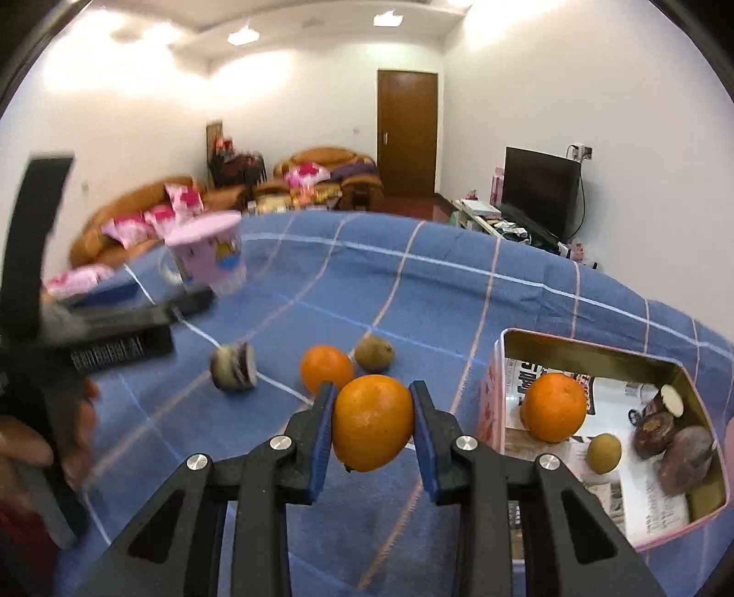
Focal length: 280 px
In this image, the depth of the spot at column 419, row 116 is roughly 332.3 centimeters.
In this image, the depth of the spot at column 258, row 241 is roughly 37.6 centimeters.
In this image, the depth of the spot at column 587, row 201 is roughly 105.6 centimeters.
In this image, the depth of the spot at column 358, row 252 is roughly 30.5 centimeters.
